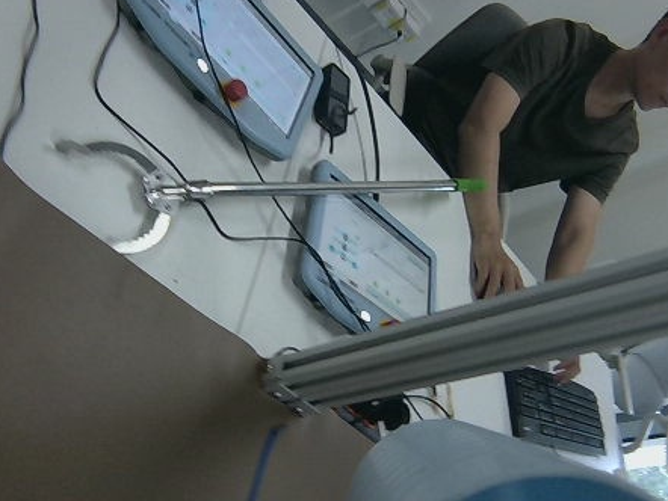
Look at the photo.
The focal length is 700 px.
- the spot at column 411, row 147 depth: 129cm
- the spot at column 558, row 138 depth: 162cm
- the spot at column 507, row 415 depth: 127cm
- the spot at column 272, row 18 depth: 99cm
